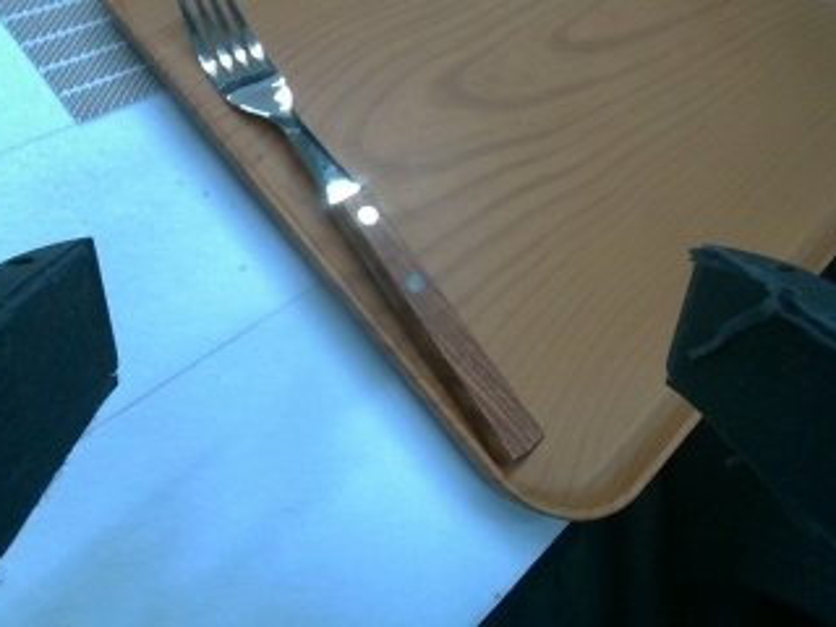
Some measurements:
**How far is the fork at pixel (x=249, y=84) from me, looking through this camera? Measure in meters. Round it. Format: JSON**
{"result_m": 0.21}

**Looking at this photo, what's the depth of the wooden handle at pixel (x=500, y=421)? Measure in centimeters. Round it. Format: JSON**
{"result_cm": 18}

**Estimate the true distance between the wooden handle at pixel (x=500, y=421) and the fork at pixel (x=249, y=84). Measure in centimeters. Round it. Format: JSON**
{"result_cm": 15}

